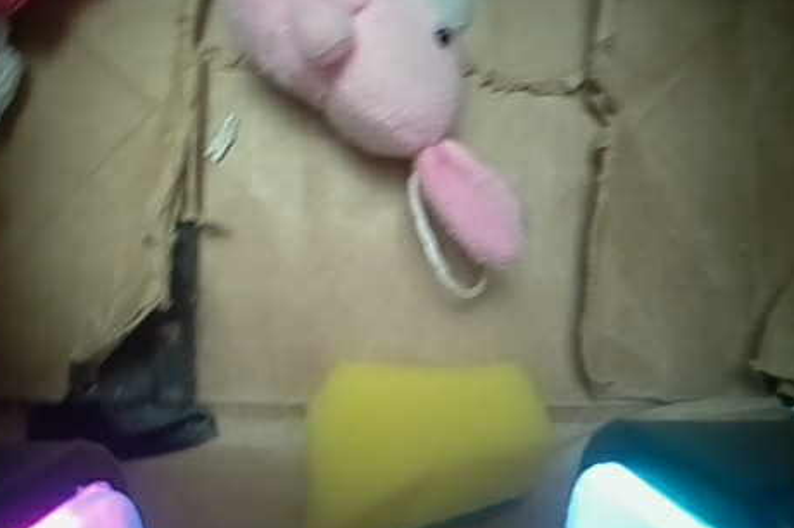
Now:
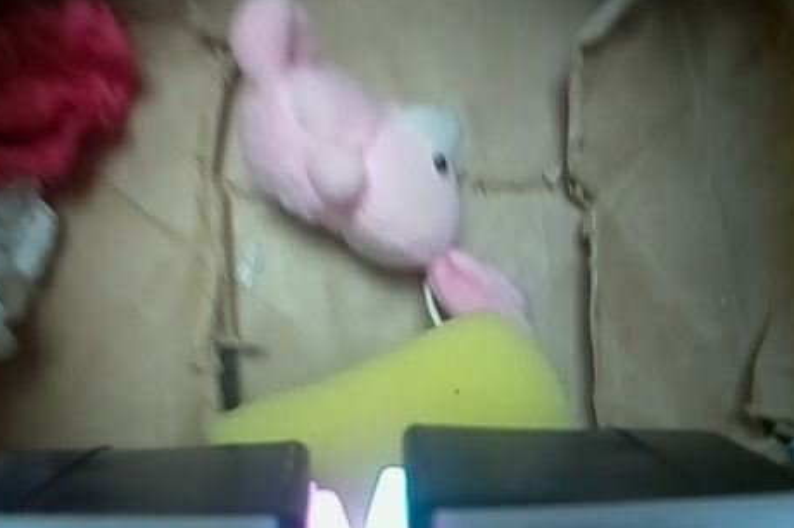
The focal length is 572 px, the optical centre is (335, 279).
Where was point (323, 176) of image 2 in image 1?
[306, 32]
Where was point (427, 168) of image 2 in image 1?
[426, 38]
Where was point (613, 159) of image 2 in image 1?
[643, 71]
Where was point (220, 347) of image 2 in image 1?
[179, 222]
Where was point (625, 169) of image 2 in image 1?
[655, 85]
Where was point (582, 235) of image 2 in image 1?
[596, 149]
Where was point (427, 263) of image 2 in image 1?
[416, 149]
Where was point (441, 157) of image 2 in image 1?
[443, 29]
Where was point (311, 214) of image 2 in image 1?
[289, 78]
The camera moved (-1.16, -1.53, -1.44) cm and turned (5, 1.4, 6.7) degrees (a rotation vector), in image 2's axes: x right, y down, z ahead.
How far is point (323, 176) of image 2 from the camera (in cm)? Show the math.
In image 1: (306, 32)
Lens distortion: small
Corrected for the turn = (306, 32) rotated by (-5, -1.4, -6.7) degrees = (268, 94)
Shift in y = 94 - 176 = -82 px
Pixels from centre = 94 - 279 = -185 px
Depth = (focal length × move down - pixels from centre × move ahead) / shift = (572 × (-1.53) - (-185) × (-1.44)) / (-82) = (-875.16 - 266.4) / (-82) = -1141.56 / (-82) = 13.9 cm
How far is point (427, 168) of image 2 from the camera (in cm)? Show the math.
In image 1: (426, 38)
Lens distortion: small
Corrected for the turn = (426, 38) rotated by (-5, -1.4, -6.7) degrees = (384, 88)
Shift in y = 88 - 168 = -80 px
Pixels from centre = 88 - 279 = -191 px
Depth = (focal length × move down - pixels from centre × move ahead) / shift = (572 × (-1.53) - (-191) × (-1.44)) / (-80) = (-875.16 - 275.04) / (-80) = -1150.2 / (-80) = 14.4 cm
